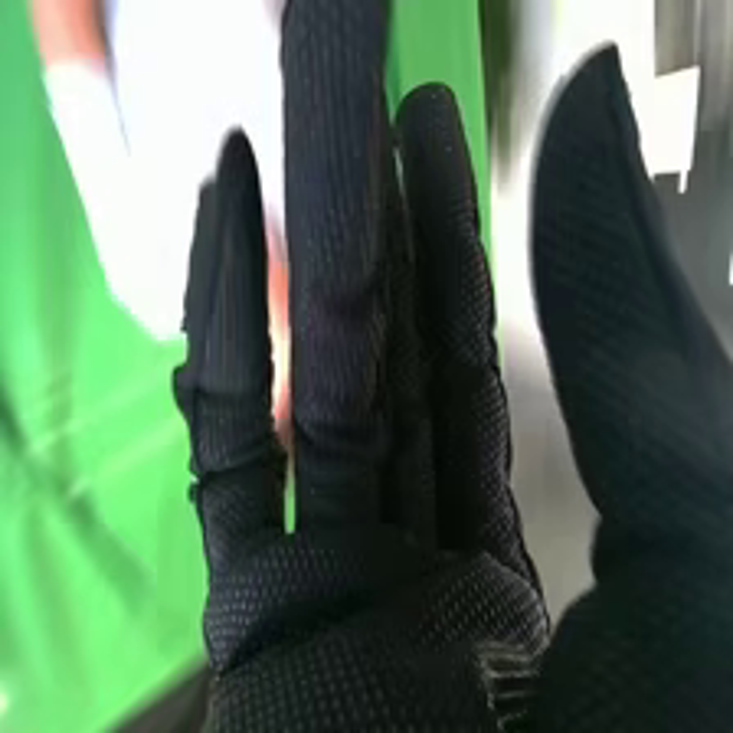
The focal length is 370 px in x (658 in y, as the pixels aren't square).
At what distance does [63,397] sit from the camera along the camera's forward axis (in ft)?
2.424

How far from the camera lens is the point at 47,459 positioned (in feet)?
2.432

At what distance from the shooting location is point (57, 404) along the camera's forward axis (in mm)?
735

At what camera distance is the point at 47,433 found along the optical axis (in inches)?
28.94

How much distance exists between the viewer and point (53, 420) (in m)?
0.737

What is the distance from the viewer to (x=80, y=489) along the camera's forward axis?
0.777 m

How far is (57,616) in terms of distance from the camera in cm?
79.1

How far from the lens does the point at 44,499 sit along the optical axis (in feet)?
2.454

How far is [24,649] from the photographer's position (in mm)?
771
